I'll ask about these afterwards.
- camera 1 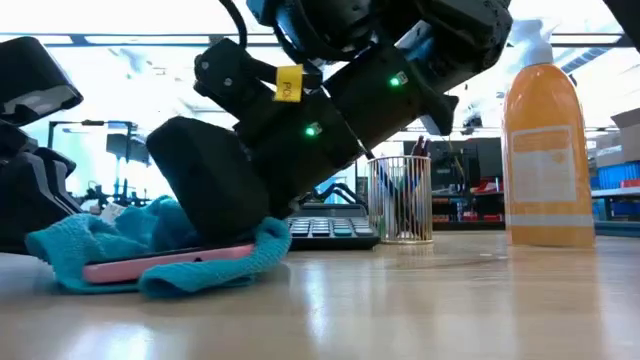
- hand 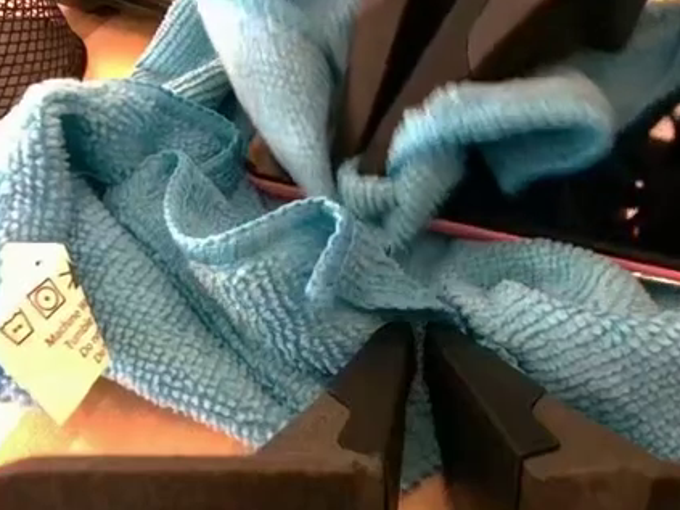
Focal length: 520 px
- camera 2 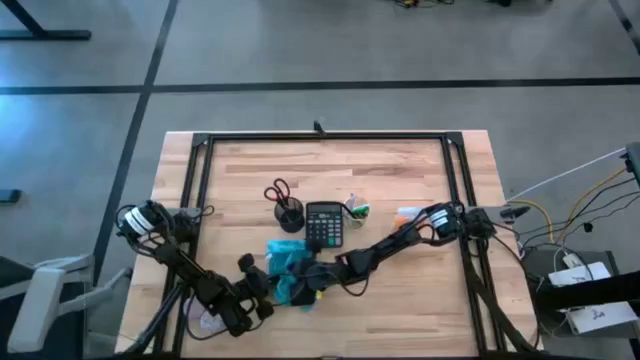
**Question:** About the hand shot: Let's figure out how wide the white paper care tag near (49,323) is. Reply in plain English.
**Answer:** Side to side, the width of the white paper care tag near (49,323) is about 2.4 centimetres.

